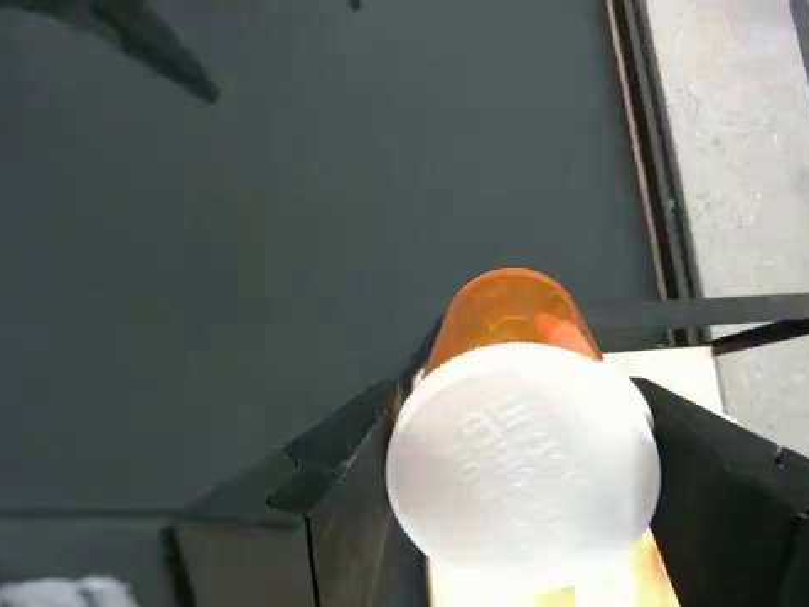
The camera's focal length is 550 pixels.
Prompt: Does a 100 mm opening suffice to grasp the white cap across its width?
Response: Yes.

Prompt: What distance is the white cap from the camera at? [mm] Just the number.
Response: 84

